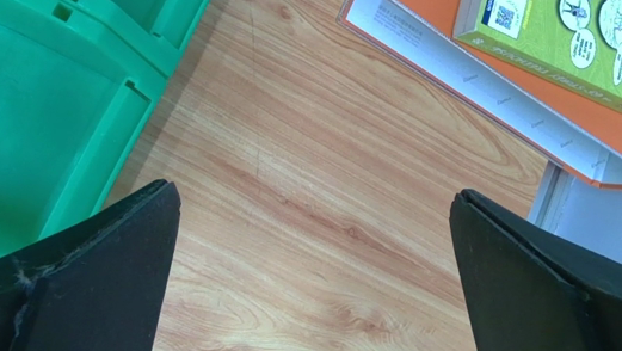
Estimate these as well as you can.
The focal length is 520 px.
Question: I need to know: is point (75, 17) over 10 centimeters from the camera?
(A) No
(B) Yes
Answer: B

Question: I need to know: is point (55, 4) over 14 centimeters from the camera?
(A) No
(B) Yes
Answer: B

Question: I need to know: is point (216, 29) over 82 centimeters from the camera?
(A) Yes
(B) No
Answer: B

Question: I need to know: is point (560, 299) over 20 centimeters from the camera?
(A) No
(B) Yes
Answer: A

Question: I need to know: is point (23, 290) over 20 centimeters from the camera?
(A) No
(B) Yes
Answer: A

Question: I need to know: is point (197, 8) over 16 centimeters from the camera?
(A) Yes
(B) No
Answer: A

